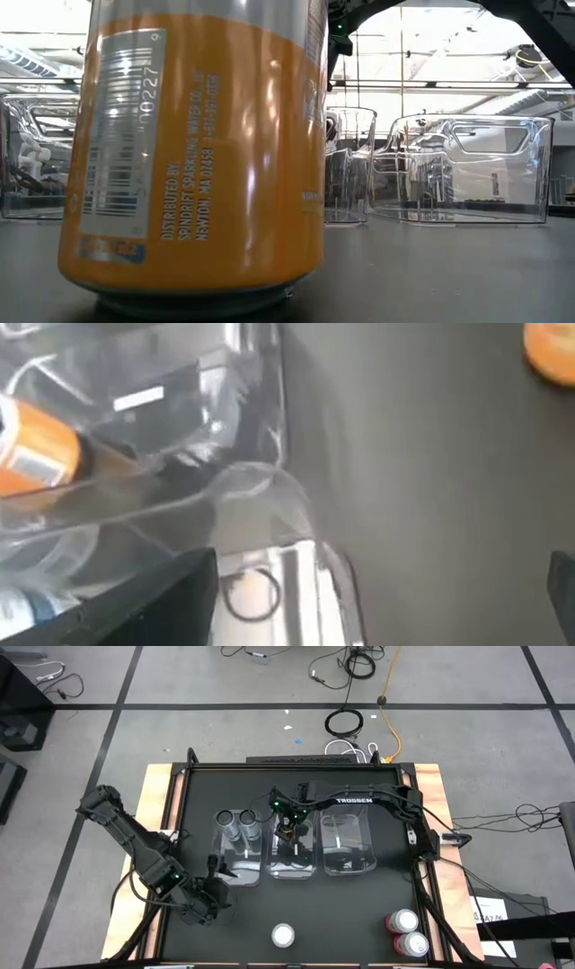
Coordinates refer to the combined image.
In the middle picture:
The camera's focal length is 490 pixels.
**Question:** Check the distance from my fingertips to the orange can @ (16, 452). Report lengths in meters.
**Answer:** 0.251

